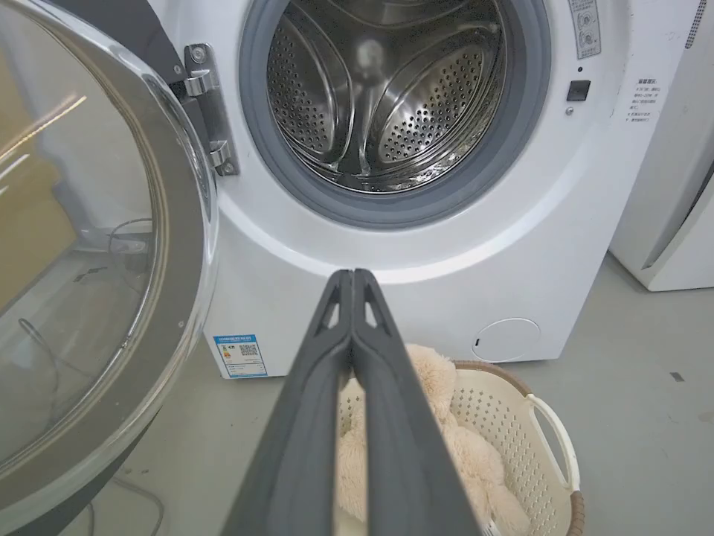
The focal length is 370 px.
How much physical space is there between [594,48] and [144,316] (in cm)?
51.9

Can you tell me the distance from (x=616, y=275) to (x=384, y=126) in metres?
0.661

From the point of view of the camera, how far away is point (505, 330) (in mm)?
592

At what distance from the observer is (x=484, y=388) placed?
0.500 m

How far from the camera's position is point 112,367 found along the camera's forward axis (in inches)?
12.01

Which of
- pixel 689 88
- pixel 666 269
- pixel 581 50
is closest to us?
pixel 581 50

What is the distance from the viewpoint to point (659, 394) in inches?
23.95

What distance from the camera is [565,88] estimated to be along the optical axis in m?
0.386

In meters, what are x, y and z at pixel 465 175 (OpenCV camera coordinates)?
(0.137, -0.118, 0.456)

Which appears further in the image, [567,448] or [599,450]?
[599,450]

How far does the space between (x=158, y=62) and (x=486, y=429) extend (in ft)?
1.886

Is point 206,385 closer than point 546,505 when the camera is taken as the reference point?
No

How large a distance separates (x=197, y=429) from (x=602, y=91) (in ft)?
2.469

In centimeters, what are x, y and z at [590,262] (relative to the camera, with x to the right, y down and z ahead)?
(33.2, -0.8, 51.0)

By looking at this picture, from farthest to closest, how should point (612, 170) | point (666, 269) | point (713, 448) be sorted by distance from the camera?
point (666, 269) > point (713, 448) > point (612, 170)

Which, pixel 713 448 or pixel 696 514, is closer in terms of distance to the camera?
pixel 696 514

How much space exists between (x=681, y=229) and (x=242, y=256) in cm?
83.9

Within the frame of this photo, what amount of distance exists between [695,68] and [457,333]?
25.35 inches

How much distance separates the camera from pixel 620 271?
0.869 meters

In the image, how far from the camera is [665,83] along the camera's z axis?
0.365 metres

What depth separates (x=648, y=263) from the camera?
0.790 m

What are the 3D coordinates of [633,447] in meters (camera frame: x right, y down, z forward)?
(0.422, 0.275, 0.540)

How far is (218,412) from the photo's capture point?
2.078 ft
